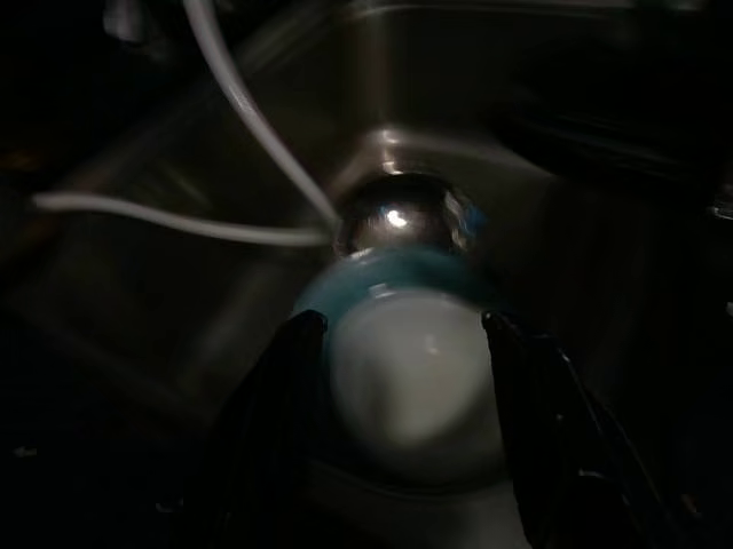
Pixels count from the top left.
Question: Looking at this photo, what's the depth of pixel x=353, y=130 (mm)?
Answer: 578

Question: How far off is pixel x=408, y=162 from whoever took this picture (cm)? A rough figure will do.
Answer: 57

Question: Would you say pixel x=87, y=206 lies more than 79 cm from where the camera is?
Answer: No

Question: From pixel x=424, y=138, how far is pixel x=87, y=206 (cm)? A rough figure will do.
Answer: 38

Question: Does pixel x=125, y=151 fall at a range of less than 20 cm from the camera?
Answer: No

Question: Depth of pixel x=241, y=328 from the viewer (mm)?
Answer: 433

